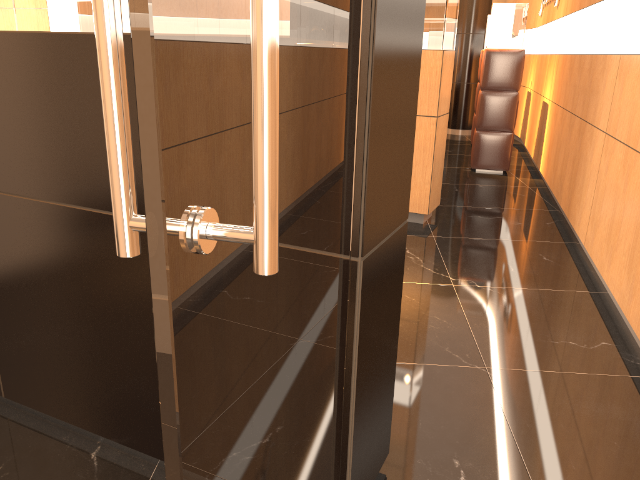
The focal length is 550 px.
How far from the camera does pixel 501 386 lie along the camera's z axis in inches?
99.0

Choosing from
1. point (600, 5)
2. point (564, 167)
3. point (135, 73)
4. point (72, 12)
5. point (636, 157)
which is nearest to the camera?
point (135, 73)

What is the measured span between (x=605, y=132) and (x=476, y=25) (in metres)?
6.58

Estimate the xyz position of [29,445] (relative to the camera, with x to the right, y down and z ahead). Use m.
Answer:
(-1.08, 0.77, 2.07)

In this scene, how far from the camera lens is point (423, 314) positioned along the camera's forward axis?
3192mm

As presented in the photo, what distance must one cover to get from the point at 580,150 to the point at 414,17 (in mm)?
3659

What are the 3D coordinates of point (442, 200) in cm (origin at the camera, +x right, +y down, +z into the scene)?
(125, -40, 566)

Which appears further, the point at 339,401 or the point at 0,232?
the point at 0,232

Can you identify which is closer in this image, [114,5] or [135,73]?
[135,73]

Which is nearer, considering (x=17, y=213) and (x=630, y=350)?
(x=17, y=213)

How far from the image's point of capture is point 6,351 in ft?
7.04

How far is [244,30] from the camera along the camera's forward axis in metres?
0.59

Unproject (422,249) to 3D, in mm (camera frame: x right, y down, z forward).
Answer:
(789, 70, 4251)

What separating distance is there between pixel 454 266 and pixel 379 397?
7.65 ft

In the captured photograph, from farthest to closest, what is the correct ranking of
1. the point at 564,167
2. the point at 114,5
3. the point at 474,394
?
the point at 564,167 → the point at 474,394 → the point at 114,5

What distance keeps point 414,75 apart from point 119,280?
110 centimetres

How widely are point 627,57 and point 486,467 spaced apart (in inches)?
111

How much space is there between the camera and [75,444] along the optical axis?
2.08 meters

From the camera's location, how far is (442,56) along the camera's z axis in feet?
14.3

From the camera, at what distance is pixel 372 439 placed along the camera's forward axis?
1756 millimetres

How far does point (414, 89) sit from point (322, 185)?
68 cm

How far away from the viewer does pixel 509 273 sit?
12.6 feet

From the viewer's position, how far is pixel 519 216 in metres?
5.19
